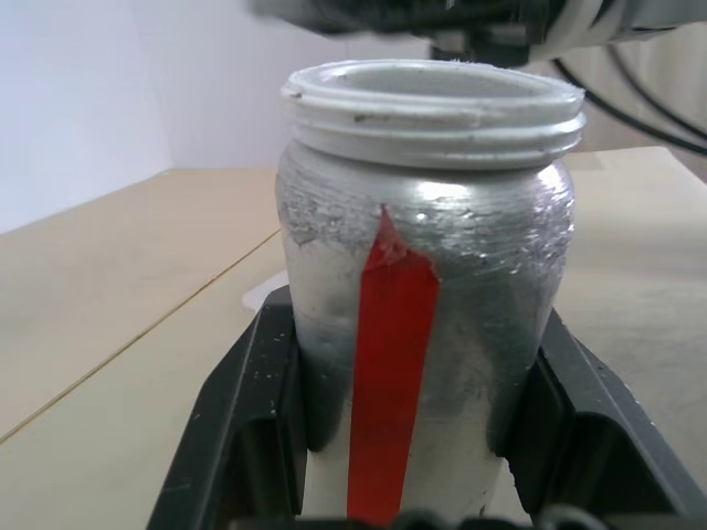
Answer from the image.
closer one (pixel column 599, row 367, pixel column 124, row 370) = pixel column 599, row 367
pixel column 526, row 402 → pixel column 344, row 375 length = 1 in
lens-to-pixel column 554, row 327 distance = 3 in
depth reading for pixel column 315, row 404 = 3 in
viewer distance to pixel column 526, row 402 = 3 in
